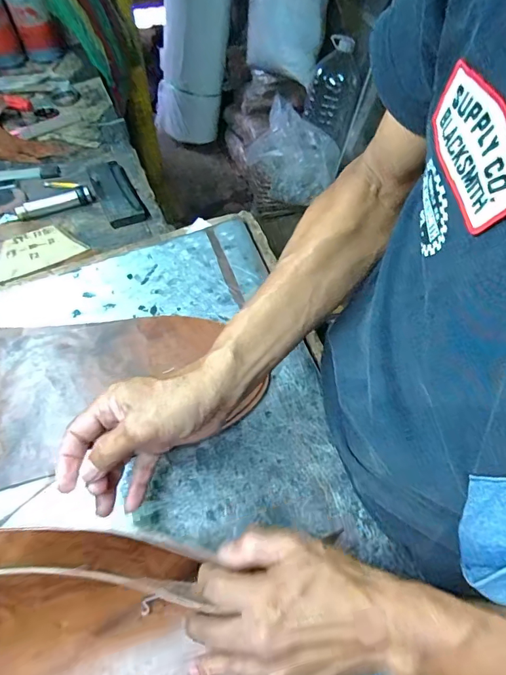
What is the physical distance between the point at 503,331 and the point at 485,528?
96mm

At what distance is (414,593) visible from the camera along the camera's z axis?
0.288 metres

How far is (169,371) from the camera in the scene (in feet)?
1.570

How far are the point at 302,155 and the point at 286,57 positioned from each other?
1.240 feet

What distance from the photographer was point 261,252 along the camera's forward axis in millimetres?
559

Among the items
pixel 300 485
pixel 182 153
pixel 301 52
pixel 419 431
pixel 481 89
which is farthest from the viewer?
pixel 182 153

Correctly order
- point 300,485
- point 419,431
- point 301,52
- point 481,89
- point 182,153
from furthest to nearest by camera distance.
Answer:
point 182,153, point 301,52, point 300,485, point 419,431, point 481,89

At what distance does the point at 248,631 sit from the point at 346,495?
0.151 m

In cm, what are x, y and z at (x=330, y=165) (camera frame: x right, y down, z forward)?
(30.0, -67.2, 161.4)

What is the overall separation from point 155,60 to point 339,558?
2183 millimetres

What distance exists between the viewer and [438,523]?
0.276 meters

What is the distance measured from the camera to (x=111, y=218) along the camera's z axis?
0.625 meters

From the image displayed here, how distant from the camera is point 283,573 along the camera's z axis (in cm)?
30.7

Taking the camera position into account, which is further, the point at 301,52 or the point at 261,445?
the point at 301,52

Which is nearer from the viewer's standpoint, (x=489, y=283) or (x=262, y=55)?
(x=489, y=283)

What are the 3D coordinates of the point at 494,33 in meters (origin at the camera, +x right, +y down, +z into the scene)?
(0.107, -0.135, 0.175)

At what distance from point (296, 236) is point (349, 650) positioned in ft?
0.976

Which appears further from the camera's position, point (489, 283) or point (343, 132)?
point (343, 132)

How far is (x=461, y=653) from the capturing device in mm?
267

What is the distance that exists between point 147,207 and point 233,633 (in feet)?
1.799

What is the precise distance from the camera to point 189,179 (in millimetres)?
1865

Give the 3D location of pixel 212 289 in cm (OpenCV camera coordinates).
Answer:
(-4.9, -6.1, 53.0)

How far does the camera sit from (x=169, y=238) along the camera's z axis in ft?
1.873
